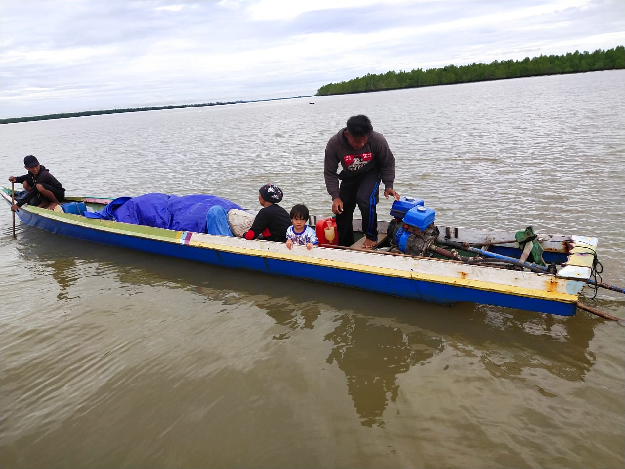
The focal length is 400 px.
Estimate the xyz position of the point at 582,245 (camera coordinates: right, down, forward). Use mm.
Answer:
(2912, 113, 4305)

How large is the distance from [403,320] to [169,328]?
2.76 metres

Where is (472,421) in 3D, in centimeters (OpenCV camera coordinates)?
(122, 143, 305)

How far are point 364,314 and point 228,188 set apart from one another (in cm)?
882

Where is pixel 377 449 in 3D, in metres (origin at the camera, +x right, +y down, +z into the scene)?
(0.47, 1.56, 2.90)

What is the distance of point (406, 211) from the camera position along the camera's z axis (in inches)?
195

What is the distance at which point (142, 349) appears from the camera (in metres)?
4.39

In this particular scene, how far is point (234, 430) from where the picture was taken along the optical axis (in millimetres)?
3162

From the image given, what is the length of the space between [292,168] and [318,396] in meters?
12.1

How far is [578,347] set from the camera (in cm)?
378

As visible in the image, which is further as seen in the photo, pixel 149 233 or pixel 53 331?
pixel 149 233

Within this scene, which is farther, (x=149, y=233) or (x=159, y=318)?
(x=149, y=233)

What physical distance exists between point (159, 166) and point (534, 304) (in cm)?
1686

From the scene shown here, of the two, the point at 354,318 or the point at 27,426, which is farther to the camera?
the point at 354,318

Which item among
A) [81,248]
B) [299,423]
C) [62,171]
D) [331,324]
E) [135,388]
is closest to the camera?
[299,423]

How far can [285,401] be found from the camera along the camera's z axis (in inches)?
135

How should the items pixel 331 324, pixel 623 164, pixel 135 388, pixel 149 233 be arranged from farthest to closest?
pixel 623 164 → pixel 149 233 → pixel 331 324 → pixel 135 388

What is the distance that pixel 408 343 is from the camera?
13.4 ft

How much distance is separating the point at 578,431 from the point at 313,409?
6.47 feet

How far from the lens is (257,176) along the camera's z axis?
553 inches

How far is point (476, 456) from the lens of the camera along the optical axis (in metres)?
2.78

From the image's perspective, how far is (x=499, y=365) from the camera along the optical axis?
3.65m

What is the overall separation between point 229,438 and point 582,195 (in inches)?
334
